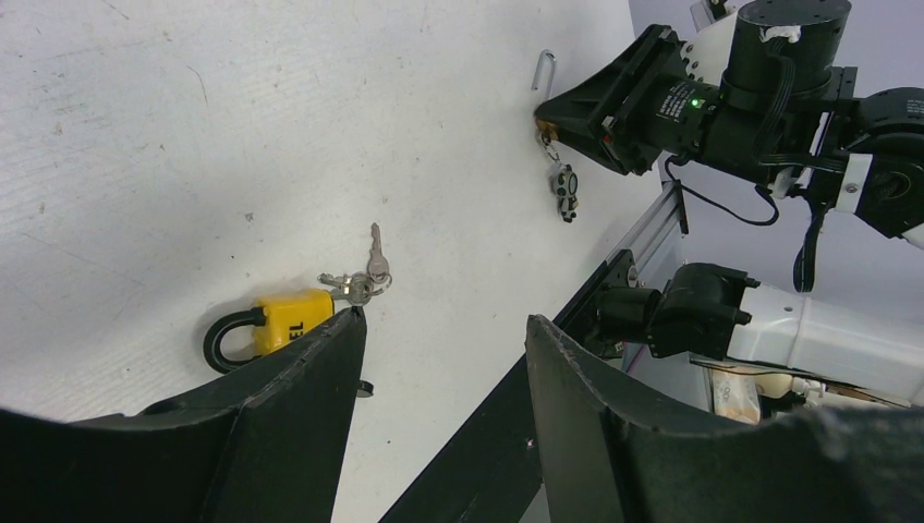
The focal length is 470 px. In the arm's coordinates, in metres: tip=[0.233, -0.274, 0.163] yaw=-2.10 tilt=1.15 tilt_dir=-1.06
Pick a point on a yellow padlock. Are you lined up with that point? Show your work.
Yellow padlock: pixel (284, 318)
Where the gripper would land if lowered vertically: (237, 300)
Offset right in the picture ≈ 0.013 m
Offset up in the picture ≈ -0.009 m
Picture right, in the arm's axes = (cos(yaw), sin(yaw)) = (cos(-2.10), sin(-2.10)) = (-0.505, -0.863)
Picture up, in the arm's axes = (-sin(yaw), cos(yaw)) = (0.863, -0.505)
Move = offset right · picture right + offset up · picture up = 0.013 · (-0.505, -0.863) + (-0.009) · (0.863, -0.505) = (-0.014, -0.007) m
Goal = tip + move = (0.233, -0.274) + (-0.014, -0.007) = (0.219, -0.281) m
Distance to move = √((-0.014)² + (-0.007)²) = 0.016 m
Lined up (within 0.02 m)? 0.016 < 0.02, so yes
